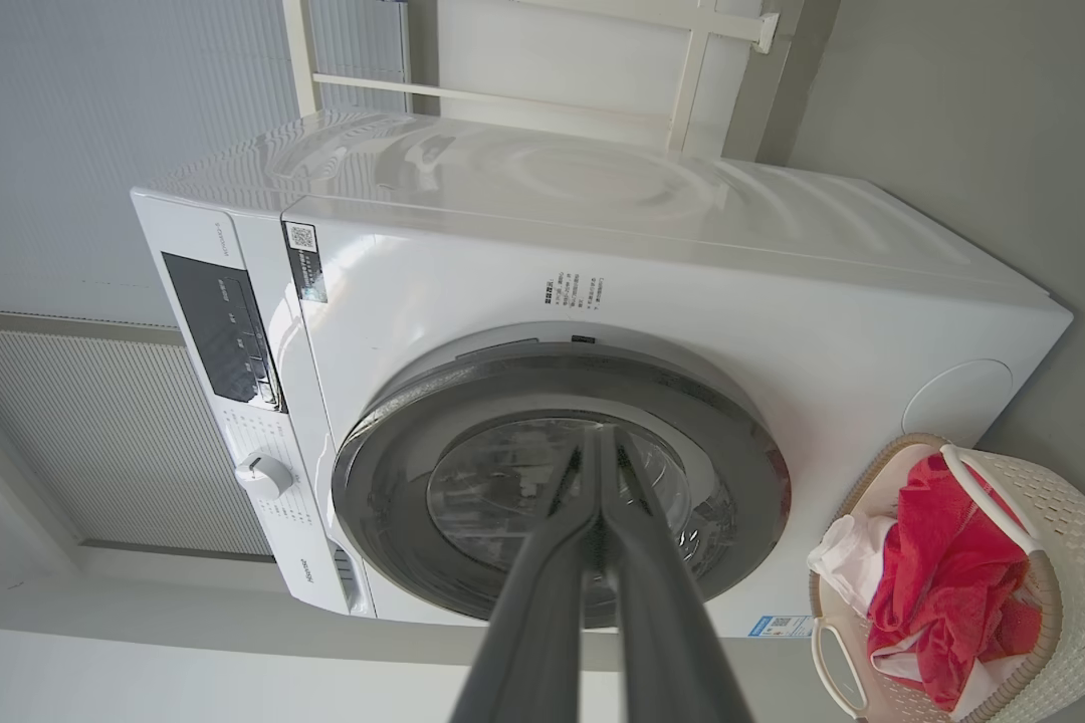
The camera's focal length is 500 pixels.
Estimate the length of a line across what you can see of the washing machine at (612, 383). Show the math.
Real size ≈ 79.9 cm
Edge pixels: (190, 351), (997, 413)
Apparent size = √((997 - 190)² + (413 - 351)²) = 809 px
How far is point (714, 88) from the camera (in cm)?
117.4
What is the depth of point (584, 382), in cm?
41.3
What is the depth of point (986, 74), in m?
0.561
